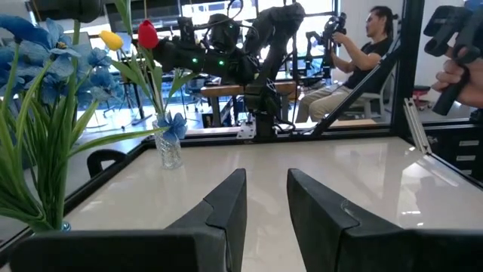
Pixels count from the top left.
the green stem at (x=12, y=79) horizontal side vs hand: Left.
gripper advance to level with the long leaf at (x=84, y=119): 13.7 cm.
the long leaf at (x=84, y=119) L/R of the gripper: Left.
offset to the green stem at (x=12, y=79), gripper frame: 16.3 cm to the left, 3.7 cm up, 6.6 cm forward.
